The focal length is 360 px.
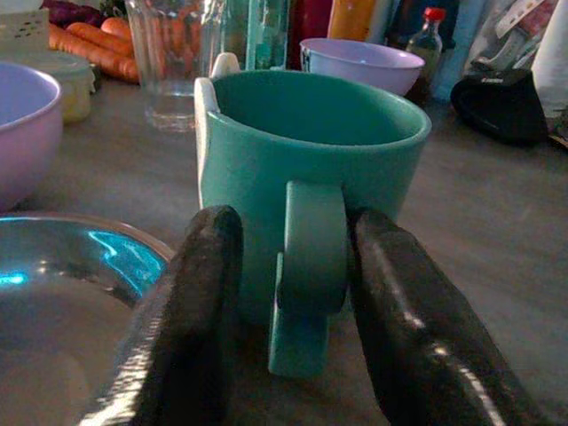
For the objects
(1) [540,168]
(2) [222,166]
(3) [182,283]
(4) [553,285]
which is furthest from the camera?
(1) [540,168]

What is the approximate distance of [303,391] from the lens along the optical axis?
0.133 m

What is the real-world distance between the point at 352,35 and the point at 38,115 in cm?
41.4

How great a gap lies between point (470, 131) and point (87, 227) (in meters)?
0.407

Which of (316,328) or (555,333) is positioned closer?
(316,328)

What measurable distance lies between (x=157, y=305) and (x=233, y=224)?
3.3 cm

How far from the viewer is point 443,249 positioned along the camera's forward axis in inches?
8.71

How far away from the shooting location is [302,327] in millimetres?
90

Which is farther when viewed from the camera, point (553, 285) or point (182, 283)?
point (553, 285)

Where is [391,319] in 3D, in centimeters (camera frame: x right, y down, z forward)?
(1.8, 1.9, 6.0)

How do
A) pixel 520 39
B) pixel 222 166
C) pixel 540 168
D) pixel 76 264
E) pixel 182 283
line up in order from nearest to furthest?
pixel 182 283, pixel 222 166, pixel 76 264, pixel 540 168, pixel 520 39

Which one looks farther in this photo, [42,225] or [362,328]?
[42,225]

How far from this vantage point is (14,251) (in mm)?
151

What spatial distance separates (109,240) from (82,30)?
446 mm

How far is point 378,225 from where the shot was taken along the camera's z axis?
0.086 metres

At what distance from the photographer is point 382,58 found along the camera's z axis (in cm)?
44.6

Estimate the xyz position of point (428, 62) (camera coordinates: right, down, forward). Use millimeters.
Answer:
(180, -180, 447)

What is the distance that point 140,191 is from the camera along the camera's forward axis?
241 millimetres

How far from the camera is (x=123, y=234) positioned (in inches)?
6.14

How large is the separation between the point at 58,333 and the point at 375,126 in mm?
160

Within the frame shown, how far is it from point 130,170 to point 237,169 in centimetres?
18.1

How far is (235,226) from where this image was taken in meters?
0.087

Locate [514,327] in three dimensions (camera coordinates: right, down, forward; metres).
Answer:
(0.112, 0.058, 0.175)
